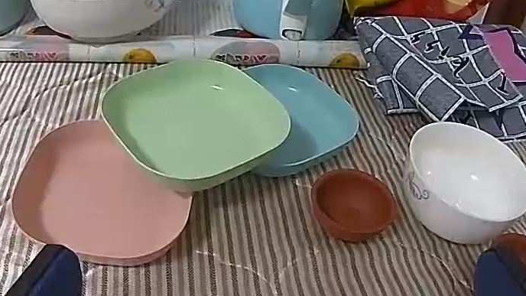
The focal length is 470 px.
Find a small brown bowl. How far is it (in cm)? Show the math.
Pixel: (352, 205)
Opposite edges: (311, 208), (397, 202)
Apparent span = √((397 − 311)² + (208 − 202)²) = 86 px
Physical span ≈ 7.2 cm
Depth = focal length × physical span ÷ apparent span = 470 × 7.2 ÷ 86 = 39.3 cm
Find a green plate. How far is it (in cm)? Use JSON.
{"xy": [196, 127], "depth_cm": 40.9}
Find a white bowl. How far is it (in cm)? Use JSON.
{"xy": [467, 180], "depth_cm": 42.5}
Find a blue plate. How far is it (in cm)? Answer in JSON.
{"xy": [314, 119], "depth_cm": 48.6}
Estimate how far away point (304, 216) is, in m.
0.393
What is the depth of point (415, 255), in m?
0.375
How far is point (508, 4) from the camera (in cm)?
78.6
